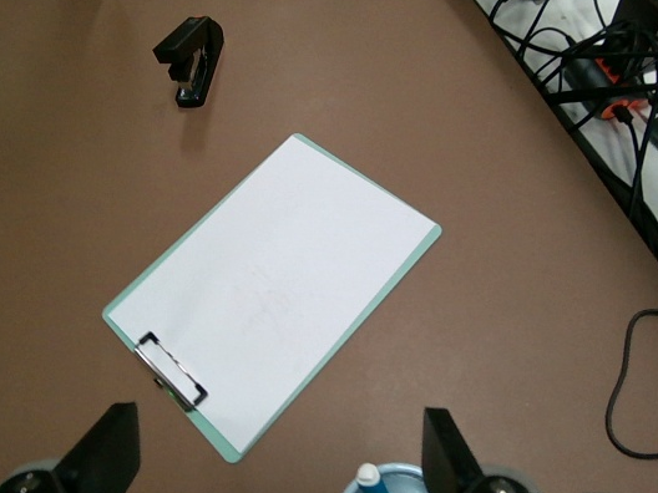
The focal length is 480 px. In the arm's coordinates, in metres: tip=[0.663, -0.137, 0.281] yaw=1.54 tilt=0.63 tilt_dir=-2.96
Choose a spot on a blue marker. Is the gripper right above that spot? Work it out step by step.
Blue marker: pixel (373, 488)
Going straight down, the gripper lands at: (355, 466)
Error right in the picture ≈ 0.020 m
Error up in the picture ≈ -0.019 m
Picture right, in the arm's axes = (cos(yaw), sin(yaw)) = (cos(1.54), sin(1.54)) = (0.031, 1.000)
Picture up, in the arm's axes = (-sin(yaw), cos(yaw)) = (-1.000, 0.031)
Move = error right · picture right + error up · picture up = 0.020 · (0.031, 1.000) + (-0.019) · (-1.000, 0.031) = (0.020, 0.019) m
Target = tip + move = (0.663, -0.137) + (0.020, 0.019) = (0.683, -0.118) m
Distance to move = √(0.020² + 0.019²) = 0.028 m
Lined up (within 0.02 m)? 0.028 ≥ 0.02, so no
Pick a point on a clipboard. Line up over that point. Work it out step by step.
Clipboard: pixel (237, 315)
Going straight down, the gripper lands at: (355, 466)
Error right in the picture ≈ -0.113 m
Error up in the picture ≈ 0.144 m
Picture right, in the arm's axes = (cos(yaw), sin(yaw)) = (cos(1.54), sin(1.54)) = (0.031, 1.000)
Picture up, in the arm's axes = (-sin(yaw), cos(yaw)) = (-1.000, 0.031)
Move = error right · picture right + error up · picture up = -0.113 · (0.031, 1.000) + 0.144 · (-1.000, 0.031) = (-0.148, -0.109) m
Target = tip + move = (0.663, -0.137) + (-0.148, -0.109) = (0.515, -0.246) m
Distance to move = √((-0.148)² + (-0.109)²) = 0.184 m
Already lined up (within 0.02 m)? 0.184 ≥ 0.02, so no
